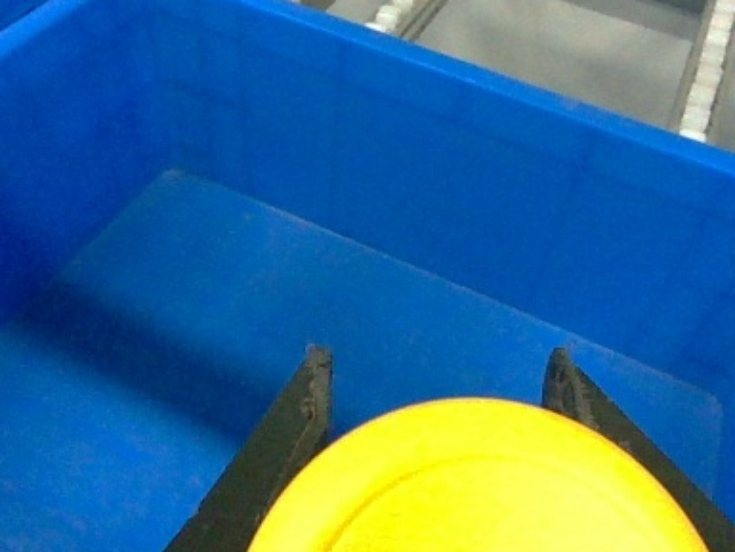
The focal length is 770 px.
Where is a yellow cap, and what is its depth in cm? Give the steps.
Location: (468, 524)
Edge pixels: (264, 524), (690, 524)
Size in the image = 690 - 264 = 426 px
True size ~ 3.5 cm
Distance from the camera = focal length * true size / size in the image = 770 * 3.5 / 426 = 6.3 cm
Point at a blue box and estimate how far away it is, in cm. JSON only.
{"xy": [31, 297], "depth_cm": 45.2}
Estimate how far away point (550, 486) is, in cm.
6.5
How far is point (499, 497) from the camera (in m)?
0.06
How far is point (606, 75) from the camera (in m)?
1.00
